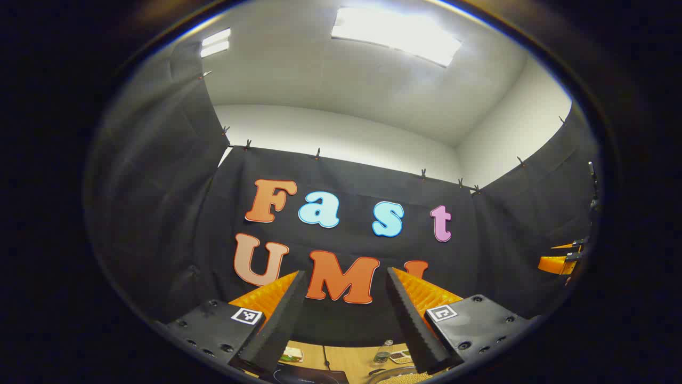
Operator: Can you measure the point at (270, 295) to the point at (272, 136) in metres?
Robot: 2.138
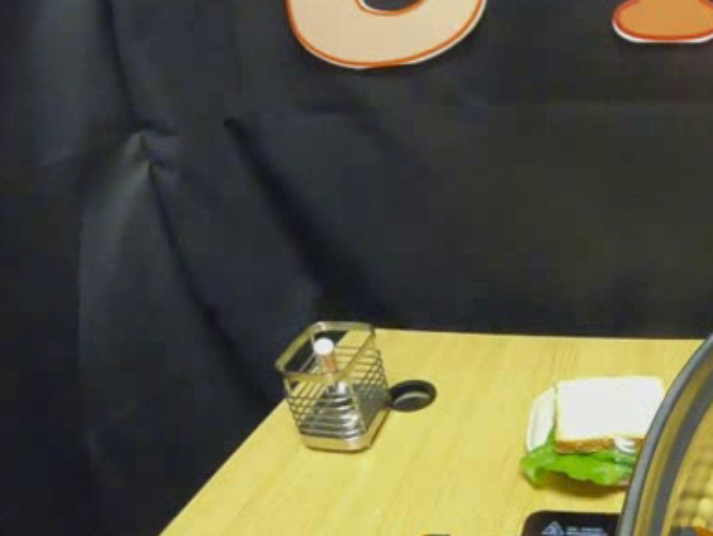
Operator: Can you measure the point at (360, 485) to the point at (321, 311) in metres?
Robot: 0.396
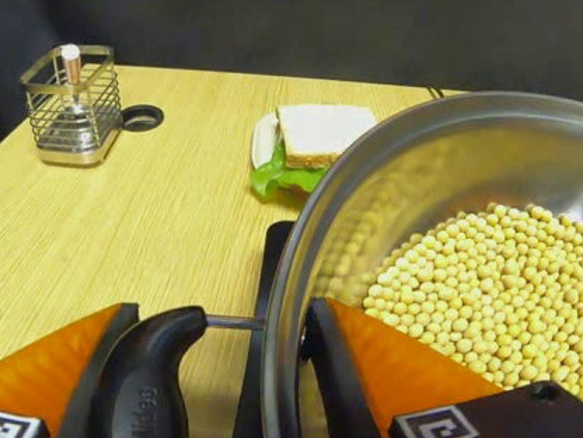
Operator: Can you measure the point at (550, 62) to the point at (95, 103) in metres?
Robot: 0.594
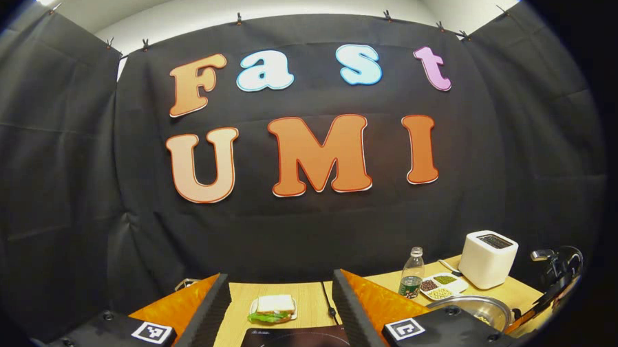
Operator: Can you measure the point at (179, 233) to the point at (398, 200) in metres?
Robot: 0.801
